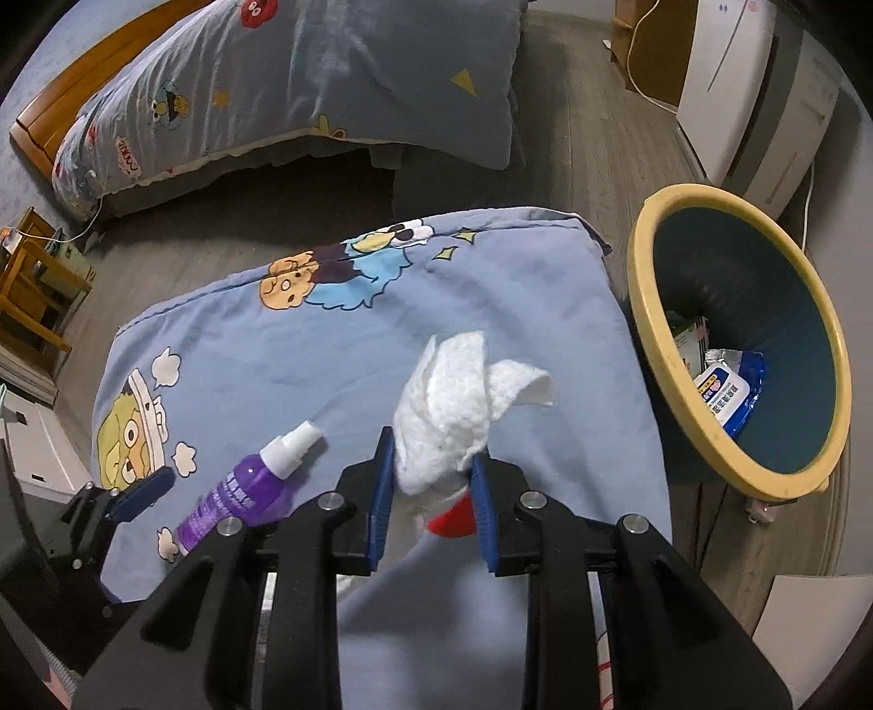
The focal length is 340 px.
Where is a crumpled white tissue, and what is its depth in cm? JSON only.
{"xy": [452, 414], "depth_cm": 9.6}
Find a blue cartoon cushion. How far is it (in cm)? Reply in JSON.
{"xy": [339, 339], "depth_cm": 21.9}
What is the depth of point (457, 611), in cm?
14.3
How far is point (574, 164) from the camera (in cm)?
58.9
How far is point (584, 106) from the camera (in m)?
0.705
